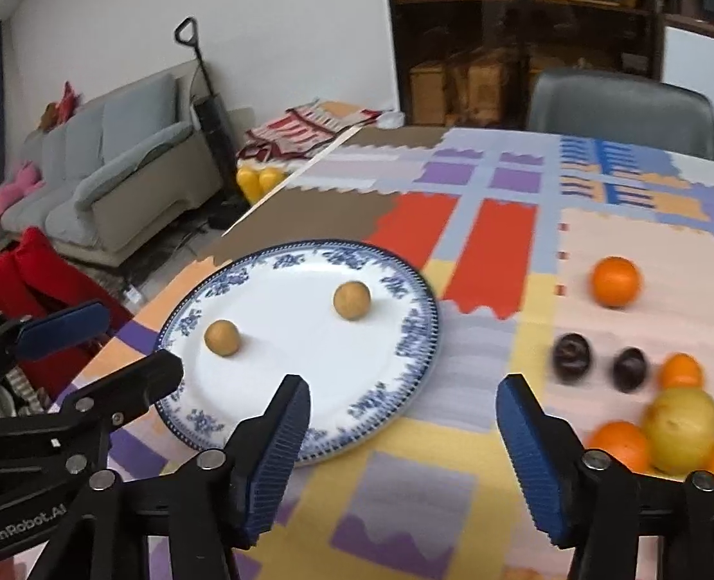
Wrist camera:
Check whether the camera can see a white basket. No
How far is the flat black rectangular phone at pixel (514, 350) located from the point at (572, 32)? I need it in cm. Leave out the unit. Not in view
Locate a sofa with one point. (121, 166)
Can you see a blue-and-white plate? Yes
